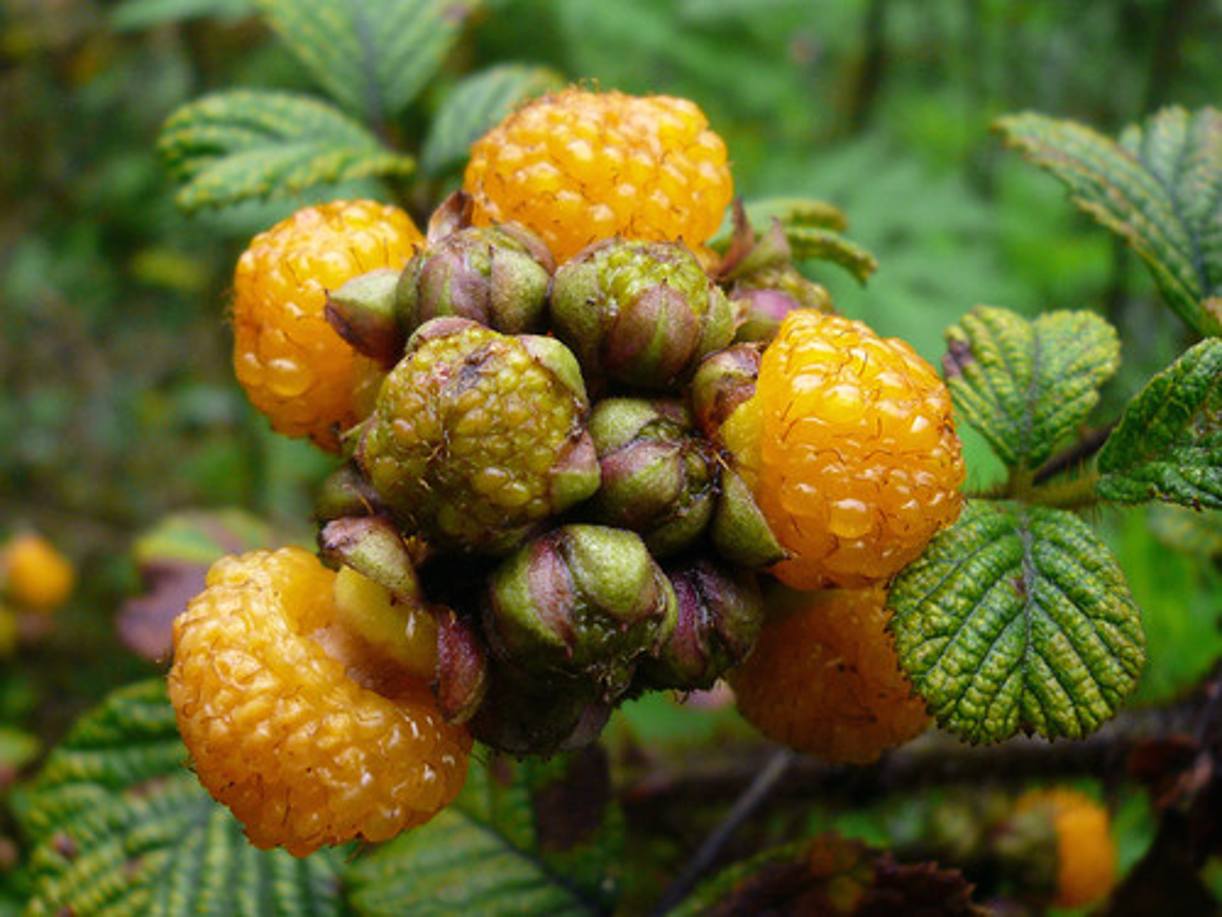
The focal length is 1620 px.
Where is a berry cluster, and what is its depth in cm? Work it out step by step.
Location: (553, 478)
Endpoints: (179, 712), (832, 316)
Apparent size = √((832 − 179)² + (712 − 316)²) = 764 px
Real size ≈ 2.8 cm
Depth = focal length × real size ÷ apparent size = 1620 × 2.8 ÷ 764 = 5.9 cm
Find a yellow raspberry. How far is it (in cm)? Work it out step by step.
Location: (309, 707)
Endpoints: (206, 588), (411, 825)
Apparent size = √((411 − 206)² + (825 − 588)²) = 313 px
Real size ≈ 1.1 cm
Depth = focal length × real size ÷ apparent size = 1620 × 1.1 ÷ 313 = 5.7 cm
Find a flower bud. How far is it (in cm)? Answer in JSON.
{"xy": [580, 607], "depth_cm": 5.6}
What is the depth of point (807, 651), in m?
0.07
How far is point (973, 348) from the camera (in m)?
0.07
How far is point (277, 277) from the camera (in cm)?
6.5
